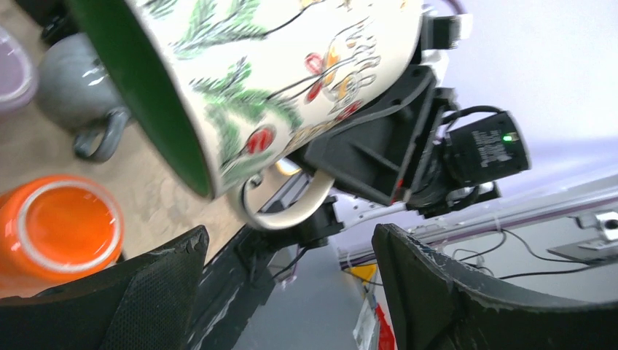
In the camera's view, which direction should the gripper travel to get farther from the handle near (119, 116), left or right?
right
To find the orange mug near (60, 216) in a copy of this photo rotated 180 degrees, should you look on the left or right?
right
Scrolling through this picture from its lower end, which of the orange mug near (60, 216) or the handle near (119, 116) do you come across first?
the orange mug
